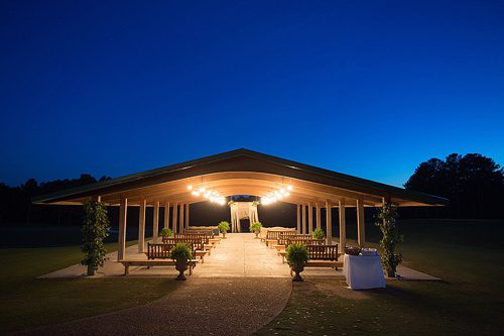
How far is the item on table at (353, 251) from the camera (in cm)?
874.2
